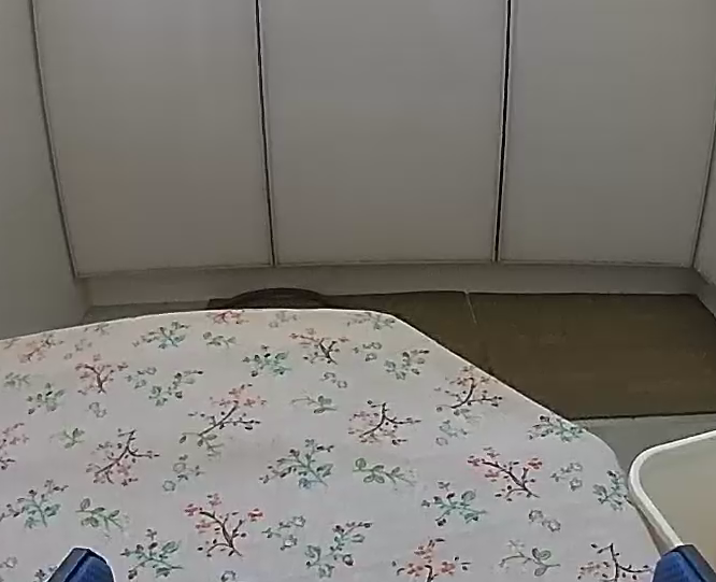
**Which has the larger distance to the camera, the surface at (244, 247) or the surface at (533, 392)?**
The surface at (244, 247).

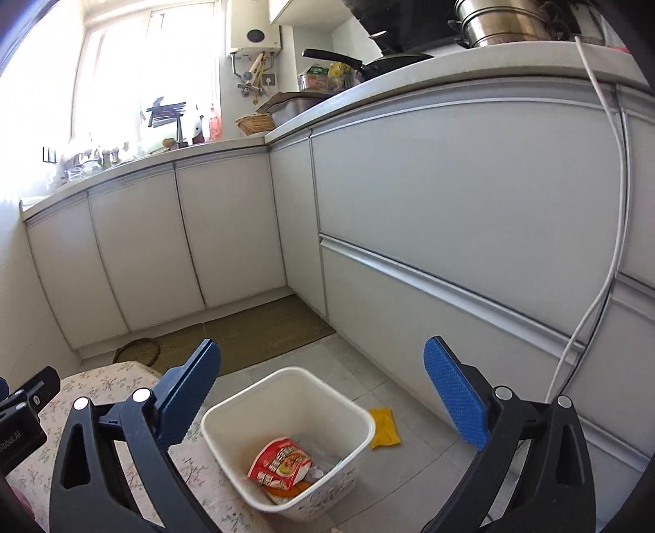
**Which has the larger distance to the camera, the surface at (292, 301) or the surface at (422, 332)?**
The surface at (292, 301).

